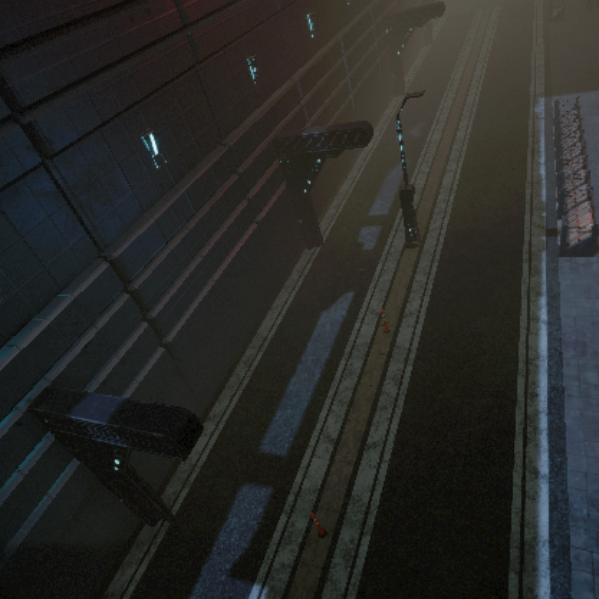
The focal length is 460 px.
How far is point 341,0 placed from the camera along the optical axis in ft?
75.6

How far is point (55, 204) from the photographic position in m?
9.54

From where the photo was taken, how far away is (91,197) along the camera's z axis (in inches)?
406

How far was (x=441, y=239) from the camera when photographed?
17.8m

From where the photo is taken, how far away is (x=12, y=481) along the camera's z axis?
8.77 meters

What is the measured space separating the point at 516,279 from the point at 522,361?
3.58 metres

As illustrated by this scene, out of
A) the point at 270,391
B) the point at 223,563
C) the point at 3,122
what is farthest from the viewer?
the point at 270,391

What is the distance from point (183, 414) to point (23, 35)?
7.55 m

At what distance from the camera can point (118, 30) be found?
416 inches

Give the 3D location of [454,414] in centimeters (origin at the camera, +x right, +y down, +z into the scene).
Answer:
(405, 299, 1185)

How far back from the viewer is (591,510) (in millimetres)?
9300

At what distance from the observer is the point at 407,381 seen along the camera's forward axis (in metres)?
13.1

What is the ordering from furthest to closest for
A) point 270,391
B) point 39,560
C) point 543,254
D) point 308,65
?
point 308,65 > point 543,254 > point 270,391 > point 39,560

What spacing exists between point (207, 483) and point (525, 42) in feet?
121

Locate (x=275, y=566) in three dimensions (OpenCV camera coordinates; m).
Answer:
(-0.53, 5.95, 10.18)

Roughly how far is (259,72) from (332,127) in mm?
3285

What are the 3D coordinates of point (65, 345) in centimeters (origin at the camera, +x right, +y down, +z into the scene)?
(-483, 96, 960)

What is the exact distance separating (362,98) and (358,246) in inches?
450

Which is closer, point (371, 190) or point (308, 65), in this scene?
point (308, 65)

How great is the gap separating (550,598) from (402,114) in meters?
26.9

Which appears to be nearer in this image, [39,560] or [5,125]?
[5,125]

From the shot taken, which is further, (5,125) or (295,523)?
(295,523)

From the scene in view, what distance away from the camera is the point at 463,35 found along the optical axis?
3919 cm
